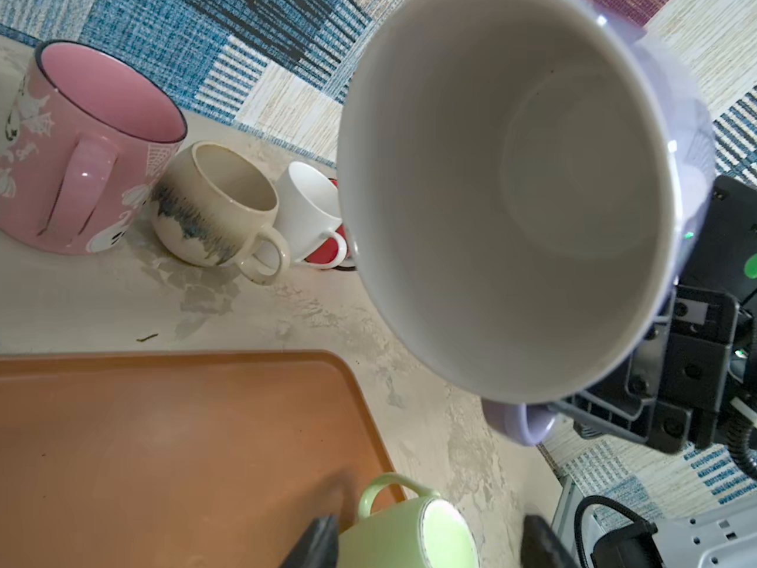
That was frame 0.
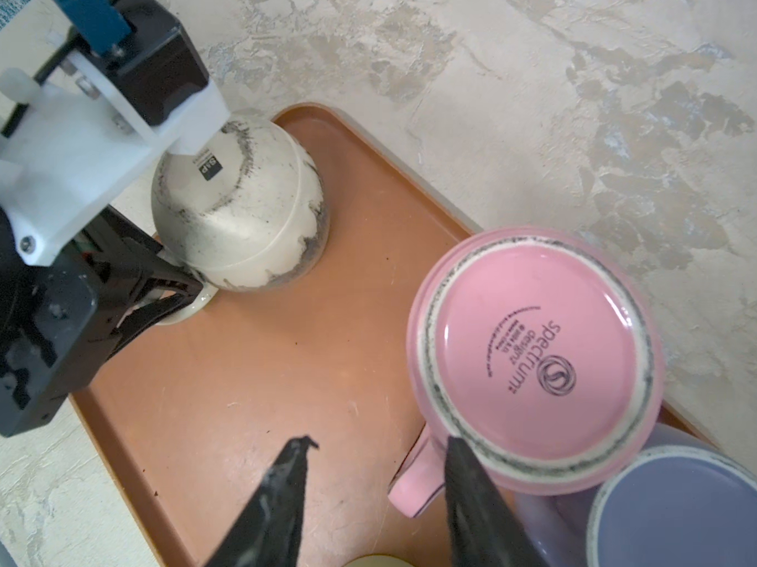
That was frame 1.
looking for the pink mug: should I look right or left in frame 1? Right
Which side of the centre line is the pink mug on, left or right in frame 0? Left
